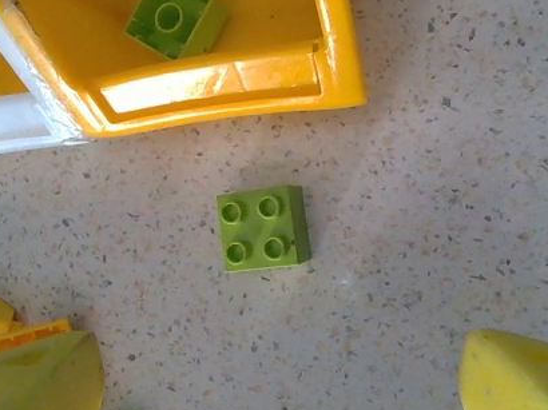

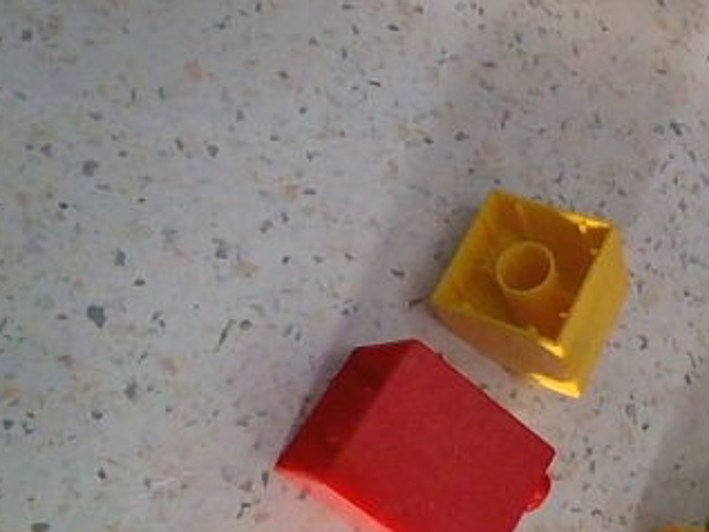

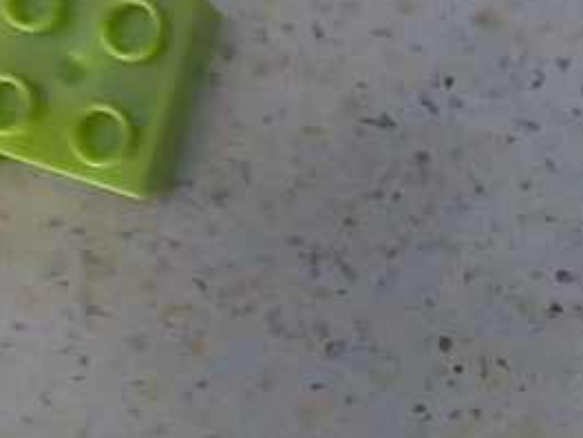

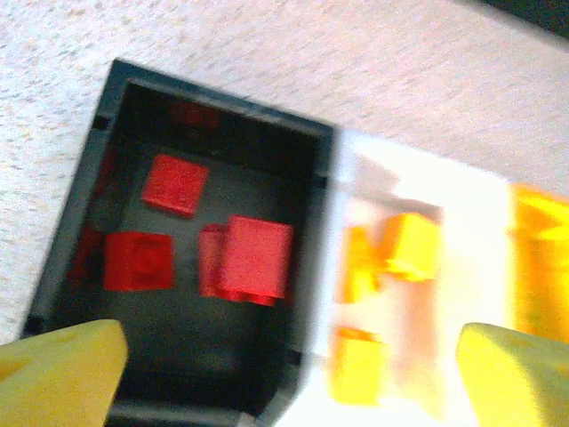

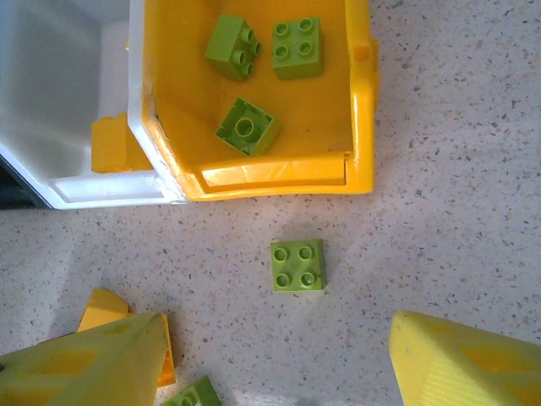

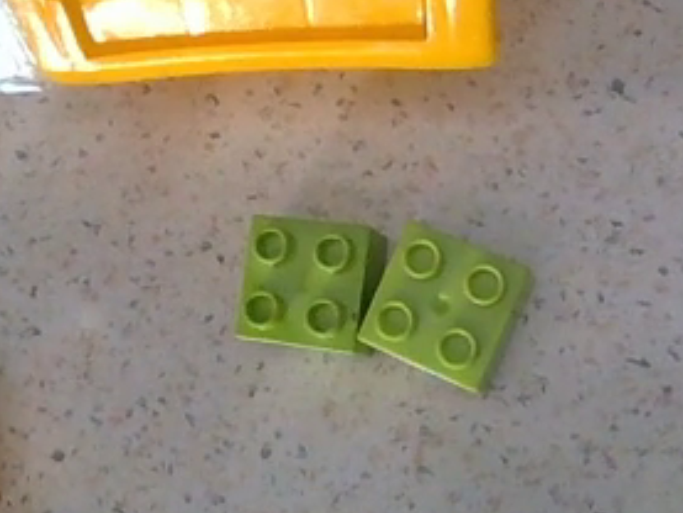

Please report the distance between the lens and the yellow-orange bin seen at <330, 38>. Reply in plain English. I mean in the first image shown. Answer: Close to 6.6 inches.
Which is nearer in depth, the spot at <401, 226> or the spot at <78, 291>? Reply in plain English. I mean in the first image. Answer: Going with the spot at <401, 226>.
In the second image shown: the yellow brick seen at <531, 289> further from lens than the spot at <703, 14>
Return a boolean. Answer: false
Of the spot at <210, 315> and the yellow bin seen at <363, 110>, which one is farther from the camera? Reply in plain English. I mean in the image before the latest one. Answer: My answer is the spot at <210, 315>.
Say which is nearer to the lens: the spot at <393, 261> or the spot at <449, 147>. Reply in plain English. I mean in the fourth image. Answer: That would be the spot at <393, 261>.
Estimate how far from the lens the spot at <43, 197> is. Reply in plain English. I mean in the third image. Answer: About 5.9 inches.
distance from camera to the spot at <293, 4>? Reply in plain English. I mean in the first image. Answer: 8.7 inches from the camera.
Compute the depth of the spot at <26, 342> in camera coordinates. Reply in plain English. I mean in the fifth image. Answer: Estimated at 11.7 inches.
